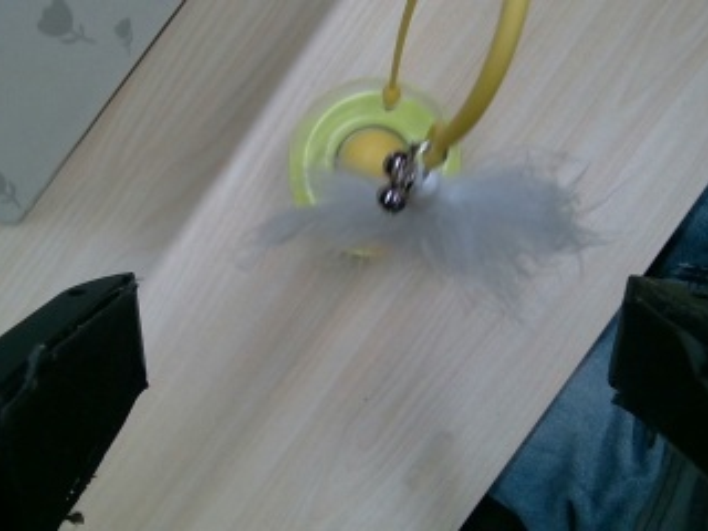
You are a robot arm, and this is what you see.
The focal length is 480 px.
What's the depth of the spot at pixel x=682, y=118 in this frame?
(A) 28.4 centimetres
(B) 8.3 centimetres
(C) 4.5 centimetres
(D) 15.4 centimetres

A

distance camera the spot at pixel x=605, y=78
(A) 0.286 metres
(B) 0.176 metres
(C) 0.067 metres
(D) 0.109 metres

A

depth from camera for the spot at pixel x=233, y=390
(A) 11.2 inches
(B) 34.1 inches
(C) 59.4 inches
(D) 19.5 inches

A

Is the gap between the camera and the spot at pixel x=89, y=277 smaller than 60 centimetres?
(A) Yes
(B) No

A

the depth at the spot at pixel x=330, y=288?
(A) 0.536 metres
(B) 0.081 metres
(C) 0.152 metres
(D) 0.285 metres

D

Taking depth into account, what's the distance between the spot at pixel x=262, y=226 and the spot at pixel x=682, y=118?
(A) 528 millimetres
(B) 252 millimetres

B

